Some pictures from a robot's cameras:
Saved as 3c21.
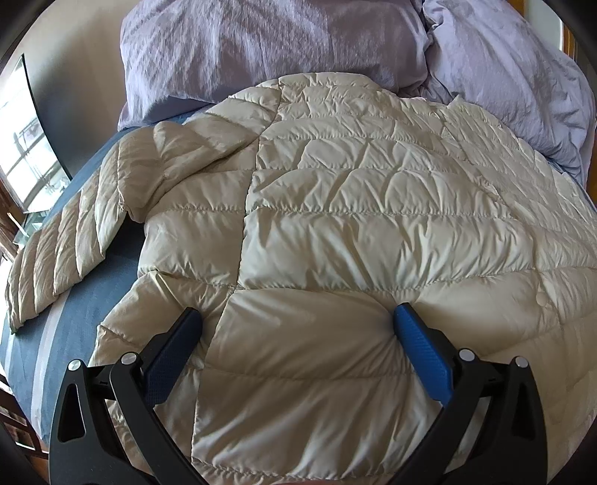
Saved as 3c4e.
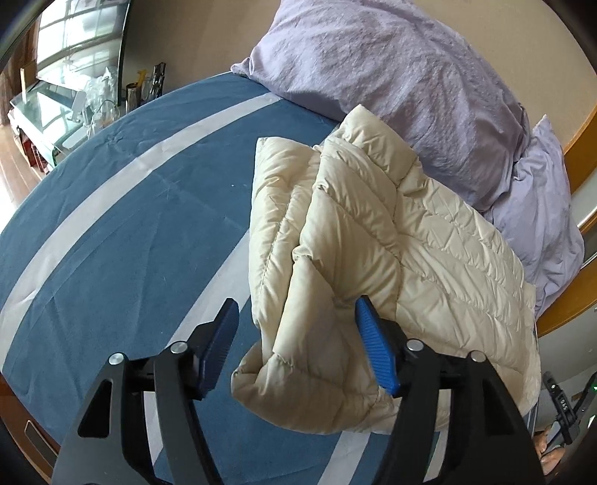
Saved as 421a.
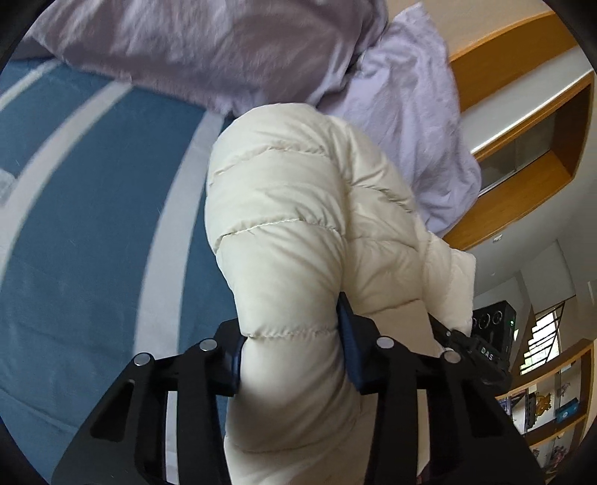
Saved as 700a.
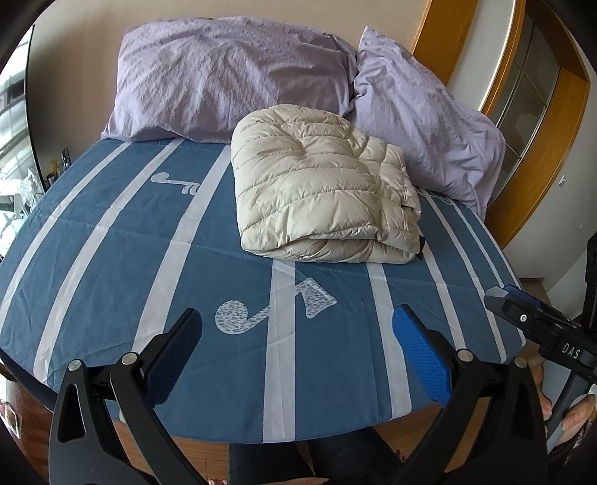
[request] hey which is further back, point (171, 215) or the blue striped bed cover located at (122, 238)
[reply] point (171, 215)
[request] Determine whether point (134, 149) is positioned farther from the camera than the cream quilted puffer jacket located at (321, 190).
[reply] Yep
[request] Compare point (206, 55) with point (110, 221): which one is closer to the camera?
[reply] point (110, 221)
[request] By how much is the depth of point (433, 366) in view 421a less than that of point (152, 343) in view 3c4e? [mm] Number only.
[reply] 43
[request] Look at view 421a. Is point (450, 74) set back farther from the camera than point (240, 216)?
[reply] Yep
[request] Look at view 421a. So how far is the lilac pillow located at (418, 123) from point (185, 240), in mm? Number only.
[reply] 387
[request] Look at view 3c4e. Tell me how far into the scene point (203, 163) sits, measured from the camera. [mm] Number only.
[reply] 193
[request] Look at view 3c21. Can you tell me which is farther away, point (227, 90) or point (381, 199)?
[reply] point (227, 90)
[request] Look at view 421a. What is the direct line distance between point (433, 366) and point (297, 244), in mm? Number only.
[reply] 75
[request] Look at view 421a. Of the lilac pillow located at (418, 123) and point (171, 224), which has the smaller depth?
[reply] point (171, 224)
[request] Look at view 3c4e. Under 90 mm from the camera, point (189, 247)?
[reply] Nope
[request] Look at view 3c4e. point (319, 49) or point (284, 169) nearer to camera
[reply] point (284, 169)
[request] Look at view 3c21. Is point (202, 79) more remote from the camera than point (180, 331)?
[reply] Yep
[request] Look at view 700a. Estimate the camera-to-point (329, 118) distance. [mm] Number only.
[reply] 377
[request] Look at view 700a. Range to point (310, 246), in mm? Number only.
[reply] 264
